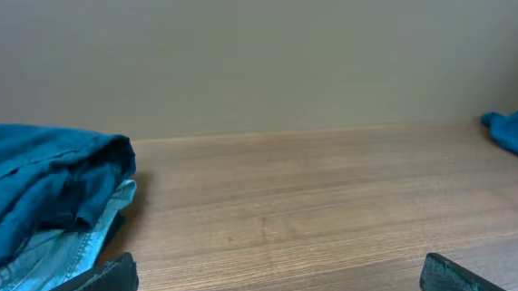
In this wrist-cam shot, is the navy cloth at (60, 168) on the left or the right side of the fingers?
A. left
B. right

A

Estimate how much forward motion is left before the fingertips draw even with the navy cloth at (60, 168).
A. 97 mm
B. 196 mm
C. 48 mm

B

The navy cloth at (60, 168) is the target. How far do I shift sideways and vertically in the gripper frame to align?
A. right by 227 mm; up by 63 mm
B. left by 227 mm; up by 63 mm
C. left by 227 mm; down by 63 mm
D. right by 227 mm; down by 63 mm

C

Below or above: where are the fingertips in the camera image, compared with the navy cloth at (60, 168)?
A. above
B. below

B

